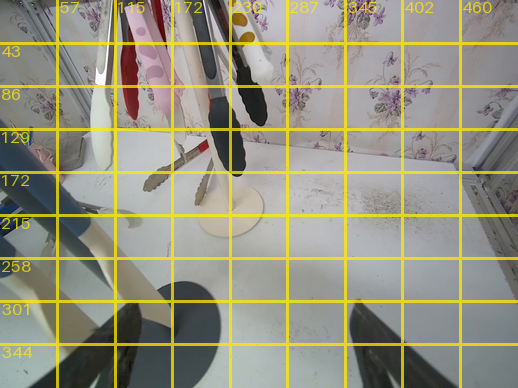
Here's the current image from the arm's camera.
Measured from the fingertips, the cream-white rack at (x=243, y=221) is 34 centimeters away.
